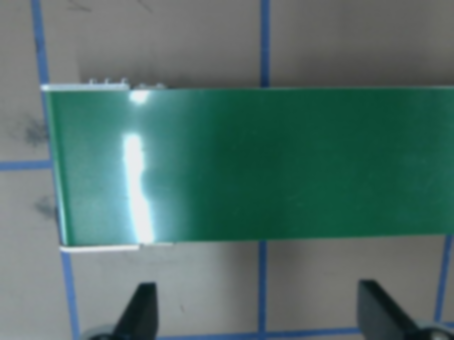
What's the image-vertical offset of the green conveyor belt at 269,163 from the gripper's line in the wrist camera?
Roughly 47 mm up.
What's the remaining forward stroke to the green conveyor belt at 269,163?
Something like 166 mm.
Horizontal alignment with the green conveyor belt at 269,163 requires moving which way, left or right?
Right, no doubt.
